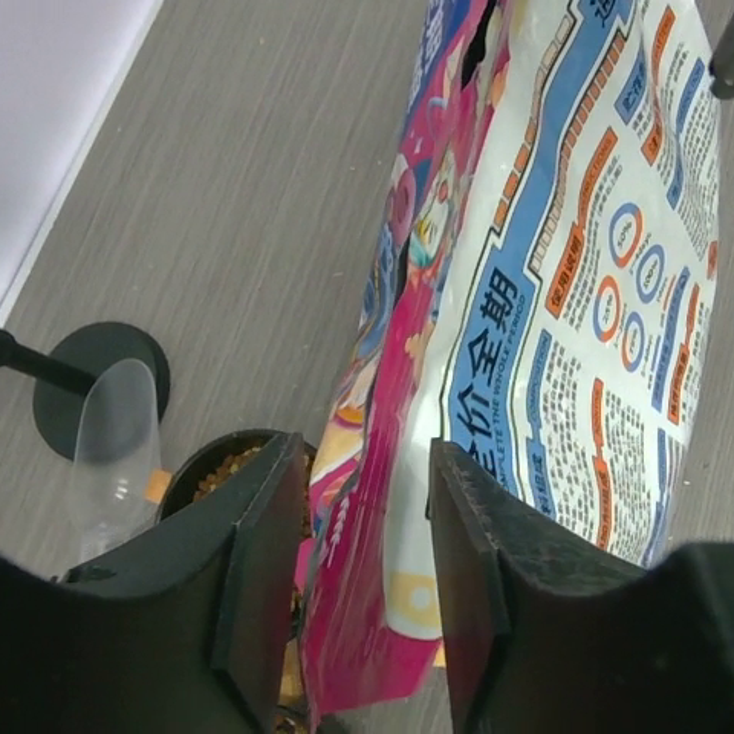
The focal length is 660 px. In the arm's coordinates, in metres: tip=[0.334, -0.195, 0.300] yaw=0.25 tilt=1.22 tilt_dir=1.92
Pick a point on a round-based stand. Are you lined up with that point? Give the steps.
Round-based stand: pixel (106, 343)
Spot straight below the gripper: (376, 460)
Error right in the picture ~ -0.277 m
Error up in the picture ~ 0.151 m
Picture right, in the arm's axes = (cos(yaw), sin(yaw)) = (cos(0.25), sin(0.25)) = (0.969, 0.247)
Picture up, in the arm's axes = (-sin(yaw), cos(yaw)) = (-0.247, 0.969)
Move = error right * picture right + error up * picture up = -0.277 * (0.969, 0.247) + 0.151 * (-0.247, 0.969) = (-0.306, 0.078) m
Target = tip + move = (0.334, -0.195) + (-0.306, 0.078) = (0.028, -0.117) m
Length of the move = sqrt((-0.306)**2 + 0.078**2) = 0.316 m
Lined up (within 0.02 m)? 0.316 >= 0.02, so no
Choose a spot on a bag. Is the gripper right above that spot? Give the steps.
Bag: pixel (539, 306)
Spot straight below the gripper: (376, 460)
Error right in the picture ~ 0.042 m
Error up in the picture ~ 0.054 m
Picture right, in the arm's axes = (cos(yaw), sin(yaw)) = (cos(0.25), sin(0.25)) = (0.969, 0.247)
Picture up, in the arm's axes = (-sin(yaw), cos(yaw)) = (-0.247, 0.969)
Move = error right * picture right + error up * picture up = 0.042 * (0.969, 0.247) + 0.054 * (-0.247, 0.969) = (0.027, 0.063) m
Target = tip + move = (0.334, -0.195) + (0.027, 0.063) = (0.361, -0.132) m
Length of the move = sqrt(0.027**2 + 0.063**2) = 0.069 m
Lined up (within 0.02 m)? 0.069 >= 0.02, so no
